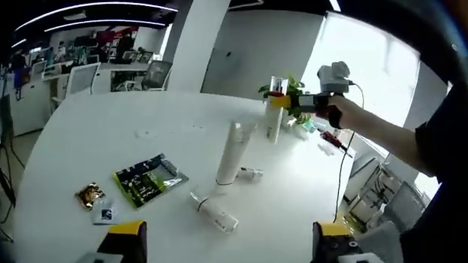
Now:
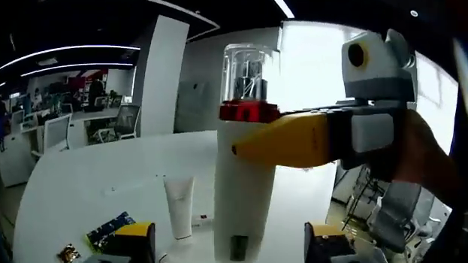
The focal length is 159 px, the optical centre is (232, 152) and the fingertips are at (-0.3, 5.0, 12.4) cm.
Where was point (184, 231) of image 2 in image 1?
[227, 178]
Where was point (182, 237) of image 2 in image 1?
[224, 183]
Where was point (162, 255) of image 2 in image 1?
[203, 200]
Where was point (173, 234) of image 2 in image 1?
[216, 179]
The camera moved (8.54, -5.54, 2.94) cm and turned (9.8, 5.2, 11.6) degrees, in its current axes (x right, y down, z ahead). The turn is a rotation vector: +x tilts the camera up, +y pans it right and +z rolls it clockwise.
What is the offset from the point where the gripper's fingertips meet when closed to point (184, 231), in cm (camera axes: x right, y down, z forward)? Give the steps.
In image 1: (227, 178)
Lens distortion: too large to triangulate
Depth ≈ 30.1 cm
Right of the camera ≈ -10.3 cm
Down from the camera ≈ 17.1 cm
From the fingertips = (right, down, depth) − fingertips = (-10.3, 17.1, 30.1) − (-0.3, 5.0, 12.4) = (-10.0, 12.1, 17.7) cm
If I closed now, would that point be between the fingertips? no
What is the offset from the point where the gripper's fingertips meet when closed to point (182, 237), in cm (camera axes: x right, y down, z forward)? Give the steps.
In image 1: (224, 183)
Lens distortion: too large to triangulate
Depth ≈ 30.3 cm
Right of the camera ≈ -11.1 cm
Down from the camera ≈ 18.7 cm
From the fingertips = (right, down, depth) − fingertips = (-11.1, 18.7, 30.3) − (-0.3, 5.0, 12.4) = (-10.8, 13.7, 17.9) cm
If I closed now, would that point be between the fingertips? no
